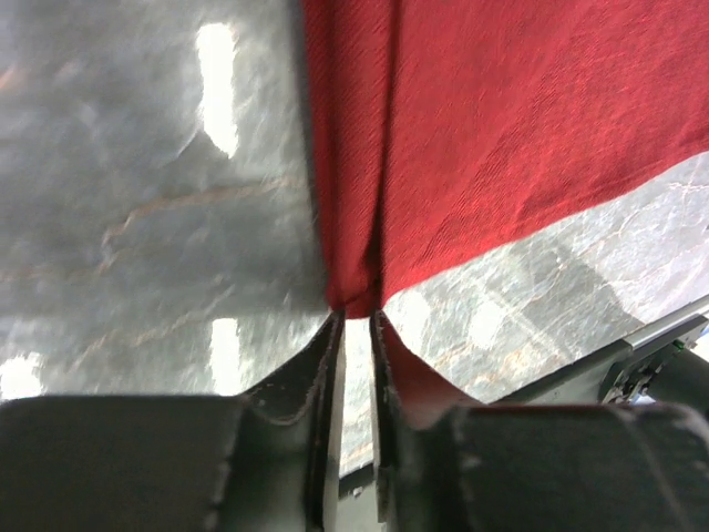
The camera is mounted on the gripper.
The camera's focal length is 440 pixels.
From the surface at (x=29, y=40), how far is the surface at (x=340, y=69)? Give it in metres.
Somewhere around 0.062m.

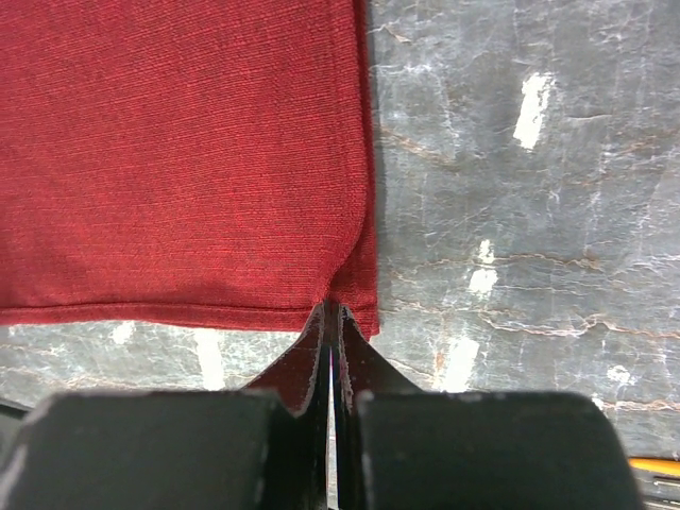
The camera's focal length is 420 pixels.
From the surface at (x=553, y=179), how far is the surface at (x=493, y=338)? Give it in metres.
Somewhere around 0.070m.

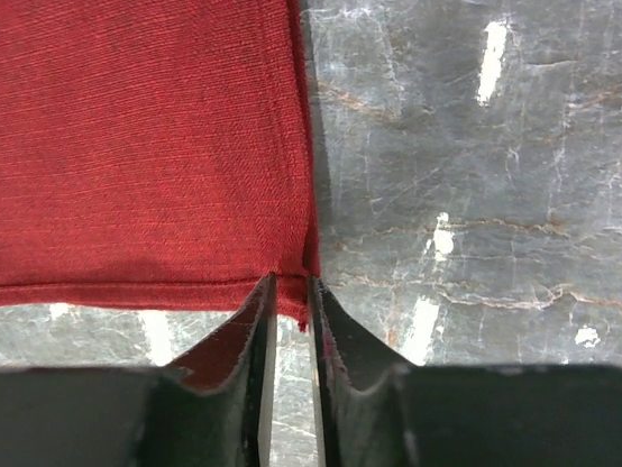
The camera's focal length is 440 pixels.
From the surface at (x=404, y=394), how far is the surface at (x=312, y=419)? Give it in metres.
Somewhere around 0.201m.

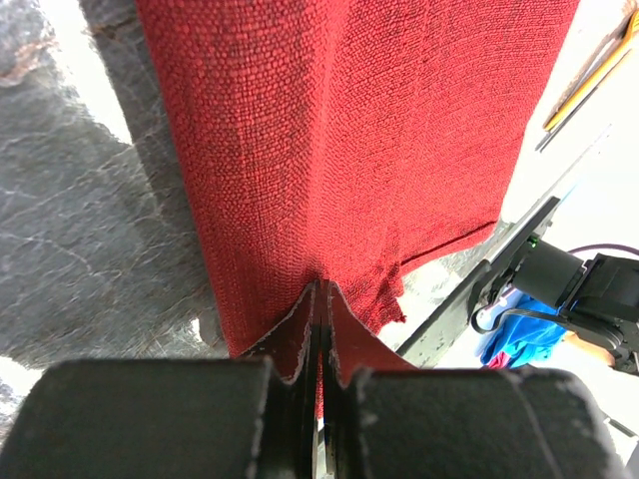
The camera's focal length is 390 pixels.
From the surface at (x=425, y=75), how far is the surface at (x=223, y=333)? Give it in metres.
Somewhere around 0.107m.

